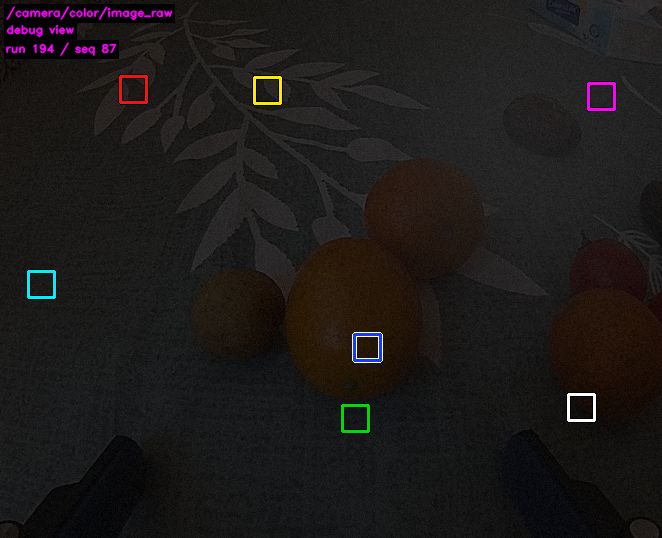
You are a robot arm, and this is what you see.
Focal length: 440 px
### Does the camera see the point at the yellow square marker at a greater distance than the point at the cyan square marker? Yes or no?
Yes.

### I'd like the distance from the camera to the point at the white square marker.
About 105 millimetres.

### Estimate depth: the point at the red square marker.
About 232 millimetres.

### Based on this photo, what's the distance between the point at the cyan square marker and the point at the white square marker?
About 188 millimetres.

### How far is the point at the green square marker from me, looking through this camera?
About 114 millimetres.

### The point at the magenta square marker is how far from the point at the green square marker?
About 271 millimetres.

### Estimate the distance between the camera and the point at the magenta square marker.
About 244 millimetres.

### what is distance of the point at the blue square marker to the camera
About 102 millimetres.

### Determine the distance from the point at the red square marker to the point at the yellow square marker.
About 83 millimetres.

